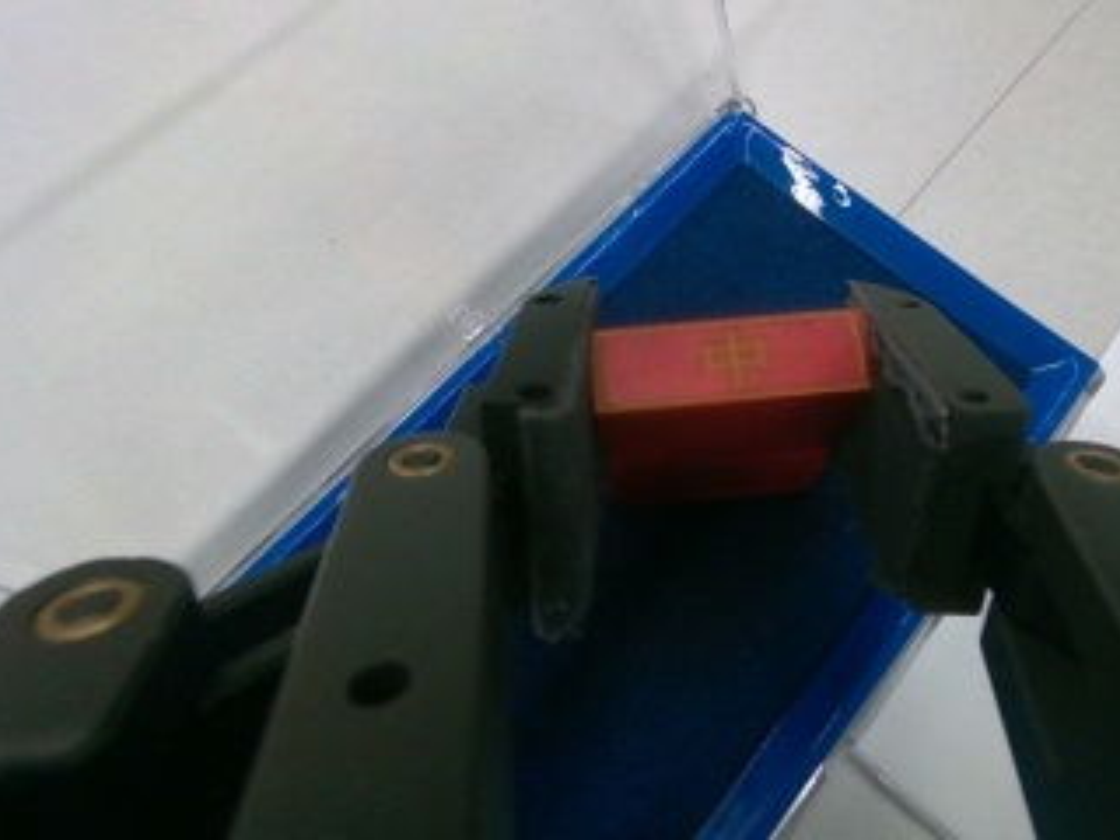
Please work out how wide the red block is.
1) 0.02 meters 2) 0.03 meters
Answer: 2
